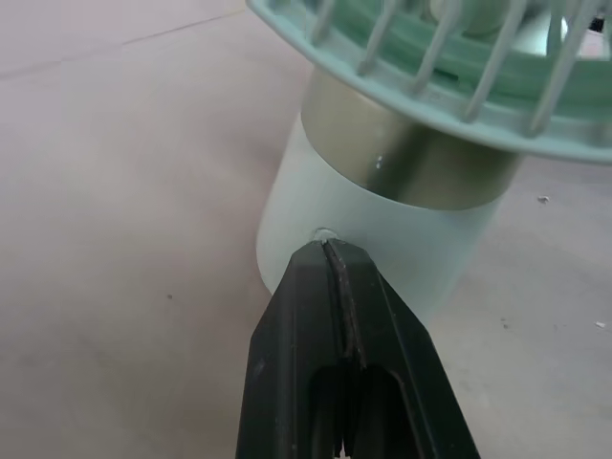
Which is nearer in depth, the spot at pixel [252, 370] or the spot at pixel [312, 155]?

the spot at pixel [252, 370]

What's the spatial distance between the spot at pixel [312, 155] and the spot at pixel [252, 370]?

approximately 0.064 m

Can you tell me whether the spot at pixel [441, 162] or the spot at pixel [543, 97] is closer to the camera?

the spot at pixel [543, 97]

How far away does the spot at pixel [360, 253] sit from the point where this was shot?

approximately 0.085 m

Depth estimate for the spot at pixel [378, 181], please.

approximately 0.095 m

